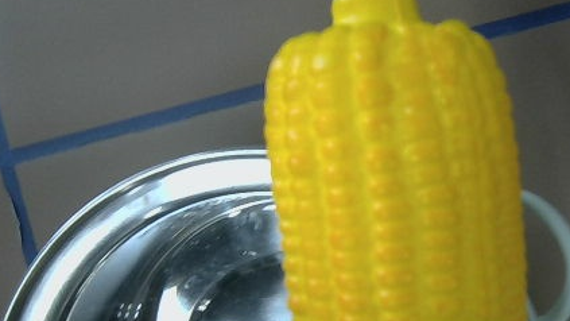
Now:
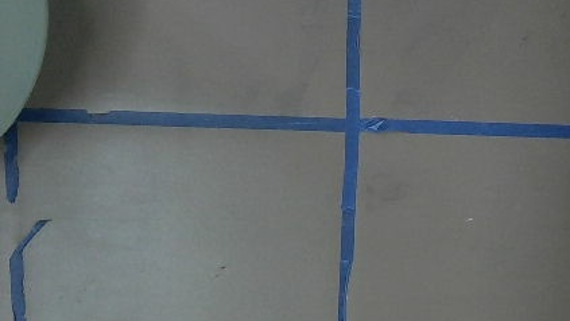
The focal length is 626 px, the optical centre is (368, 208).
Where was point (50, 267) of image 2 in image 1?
out of view
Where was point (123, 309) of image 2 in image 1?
out of view
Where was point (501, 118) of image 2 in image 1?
out of view
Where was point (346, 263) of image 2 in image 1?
out of view
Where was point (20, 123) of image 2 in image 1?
out of view
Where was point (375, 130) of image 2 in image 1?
out of view
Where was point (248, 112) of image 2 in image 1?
out of view
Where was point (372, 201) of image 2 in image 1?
out of view
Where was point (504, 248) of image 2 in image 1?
out of view
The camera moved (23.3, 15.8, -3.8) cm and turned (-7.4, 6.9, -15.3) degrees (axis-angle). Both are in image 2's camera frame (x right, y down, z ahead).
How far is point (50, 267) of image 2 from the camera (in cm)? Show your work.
Same point in image 1: out of view, so can't triangulate
Depth: about 46.2 cm
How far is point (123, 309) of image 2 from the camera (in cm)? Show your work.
Same point in image 1: out of view, so can't triangulate
Depth: about 46.9 cm
